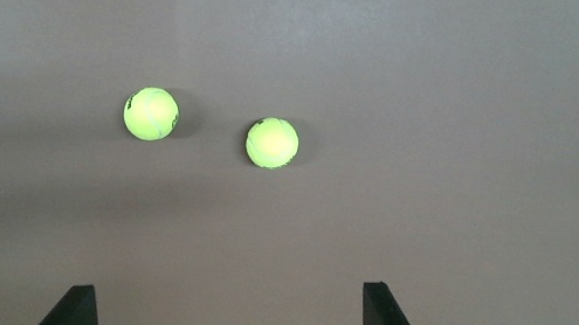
Which direction, left or right, aligns the end effector with the tennis ball at 152,112?
left
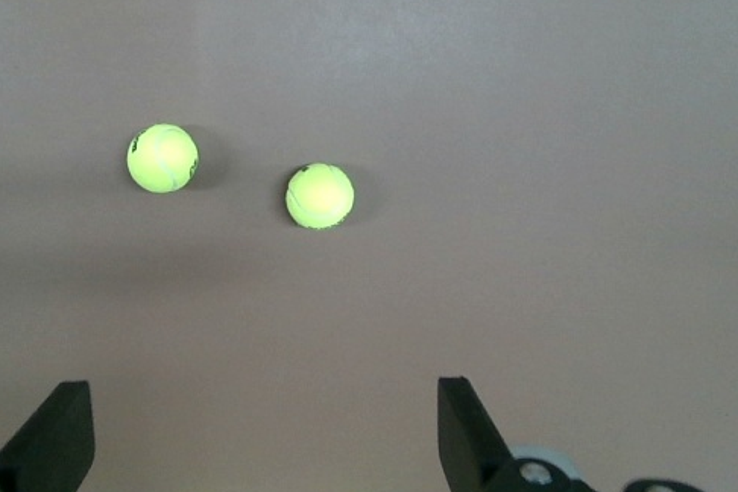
Which direction, left or right, aligns the end effector with the tennis ball at 164,157?
left
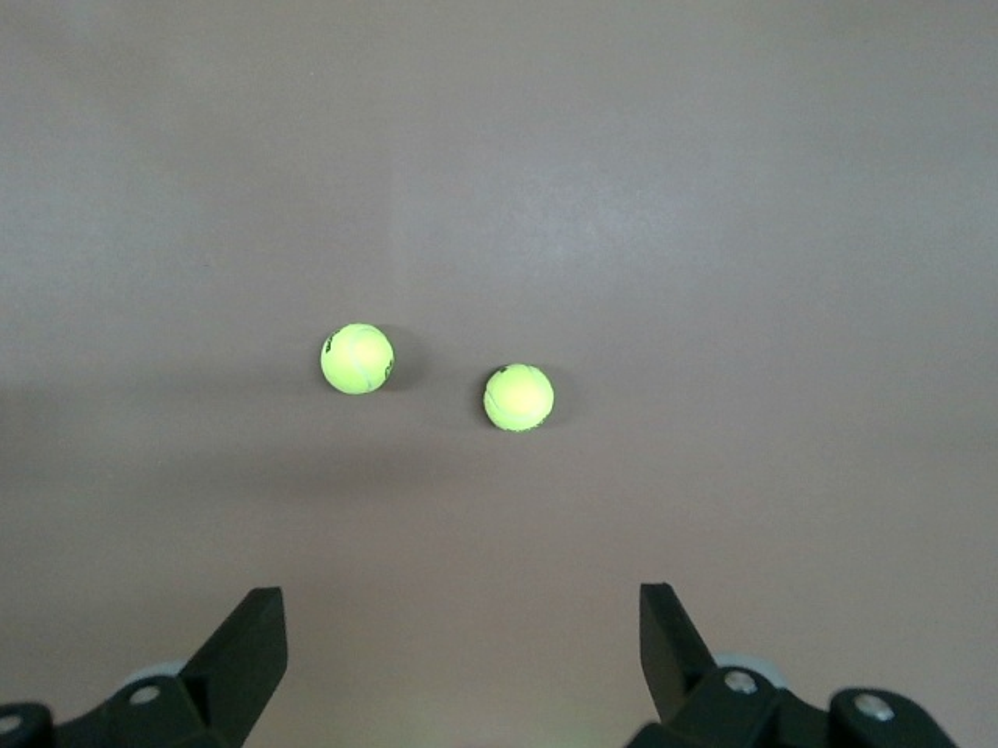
Which direction, left or right, aligns the end effector with the tennis ball at 359,357?
left
